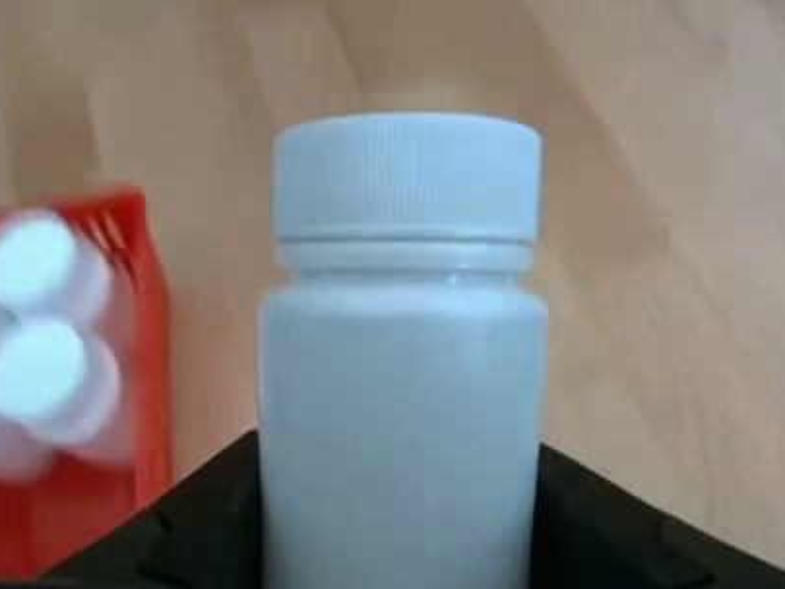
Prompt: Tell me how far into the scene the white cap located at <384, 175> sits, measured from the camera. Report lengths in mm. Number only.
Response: 74

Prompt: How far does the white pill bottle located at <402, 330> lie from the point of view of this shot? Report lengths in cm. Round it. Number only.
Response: 7

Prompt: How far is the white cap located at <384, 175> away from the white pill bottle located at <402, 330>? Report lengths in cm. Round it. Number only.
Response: 2

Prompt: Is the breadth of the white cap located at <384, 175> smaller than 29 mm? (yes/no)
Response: yes

